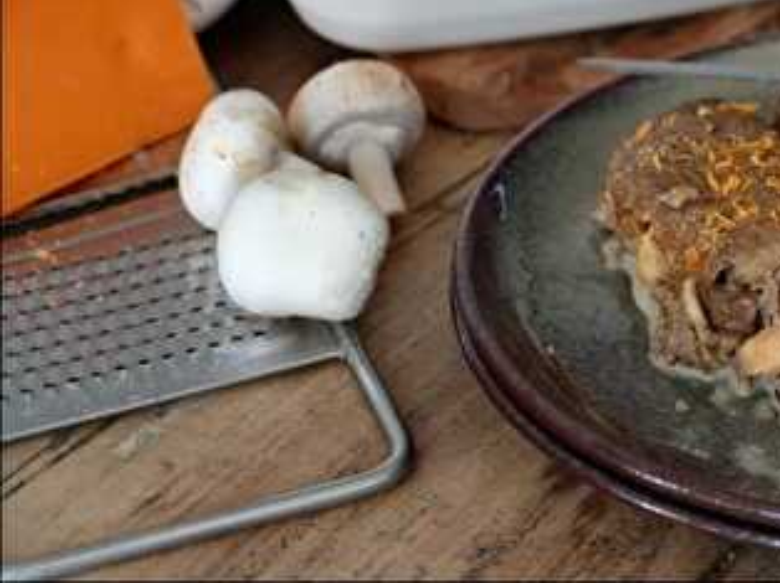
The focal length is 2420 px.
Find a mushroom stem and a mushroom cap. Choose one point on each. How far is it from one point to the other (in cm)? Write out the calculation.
Mushroom stem: at (376, 177), depth ≈ 66.9 cm
Mushroom cap: at (301, 244), depth ≈ 61.3 cm
Gap in the image plane ≈ 2.1 cm
Depth gap = 66.9 - 61.3 = 5.6 cm
Distance = sqrt(gap in the image plane^2 + depth gap^2) = sqrt(2.1^2 + 5.6^2) = 6.0 cm
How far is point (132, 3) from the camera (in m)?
0.68
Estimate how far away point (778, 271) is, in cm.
57.8
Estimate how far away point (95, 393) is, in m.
0.61
